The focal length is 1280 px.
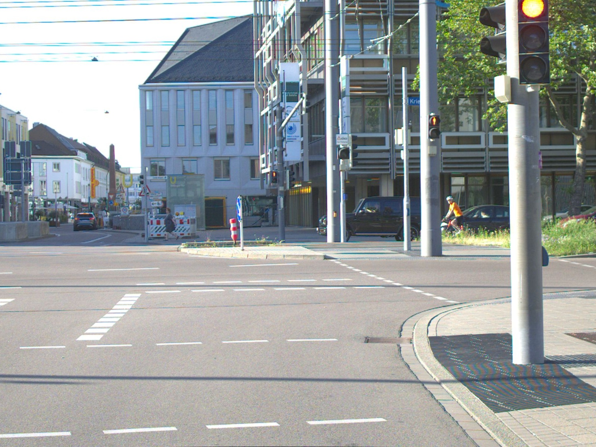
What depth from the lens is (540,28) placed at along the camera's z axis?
5787 centimetres

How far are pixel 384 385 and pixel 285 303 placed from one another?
26.4ft

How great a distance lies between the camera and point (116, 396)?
979cm

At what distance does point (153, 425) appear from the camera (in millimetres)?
8559

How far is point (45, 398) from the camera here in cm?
975

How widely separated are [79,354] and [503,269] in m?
14.5

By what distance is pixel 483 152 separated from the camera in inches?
2613

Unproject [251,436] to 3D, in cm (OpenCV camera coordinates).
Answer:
(-30, 137, 827)

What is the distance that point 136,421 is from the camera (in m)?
8.69

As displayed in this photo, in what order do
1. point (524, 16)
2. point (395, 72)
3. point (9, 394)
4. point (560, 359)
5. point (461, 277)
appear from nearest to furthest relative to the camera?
point (9, 394) → point (560, 359) → point (461, 277) → point (524, 16) → point (395, 72)

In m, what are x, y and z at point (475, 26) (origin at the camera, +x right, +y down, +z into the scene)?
(7.90, -8.72, 56.96)

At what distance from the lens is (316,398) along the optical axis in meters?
9.79

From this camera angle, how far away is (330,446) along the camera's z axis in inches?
317

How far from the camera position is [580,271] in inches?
1004

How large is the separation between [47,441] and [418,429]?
7.99 feet

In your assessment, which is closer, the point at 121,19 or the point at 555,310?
the point at 555,310

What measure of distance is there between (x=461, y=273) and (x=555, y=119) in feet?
149

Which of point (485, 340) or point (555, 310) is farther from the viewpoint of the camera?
point (555, 310)

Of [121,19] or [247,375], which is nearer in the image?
[247,375]

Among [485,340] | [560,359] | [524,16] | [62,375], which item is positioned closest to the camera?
[62,375]

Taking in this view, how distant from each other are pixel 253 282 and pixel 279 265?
13.5 ft

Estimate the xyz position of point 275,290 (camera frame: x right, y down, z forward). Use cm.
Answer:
(-37, 109, 2085)

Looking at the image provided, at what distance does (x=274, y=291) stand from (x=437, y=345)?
24.2 ft
